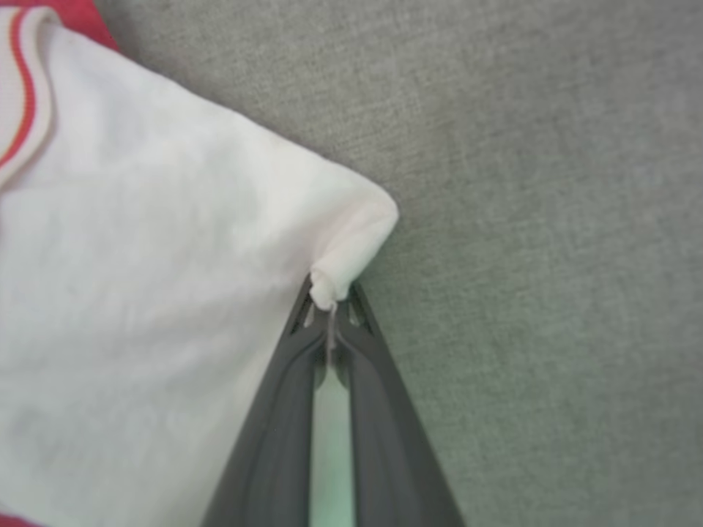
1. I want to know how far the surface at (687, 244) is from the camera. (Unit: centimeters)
9.3 cm
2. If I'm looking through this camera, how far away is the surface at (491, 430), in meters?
0.107 m
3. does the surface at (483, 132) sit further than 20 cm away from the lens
no
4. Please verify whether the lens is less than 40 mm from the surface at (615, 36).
no
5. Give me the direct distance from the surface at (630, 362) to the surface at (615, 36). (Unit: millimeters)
84 mm
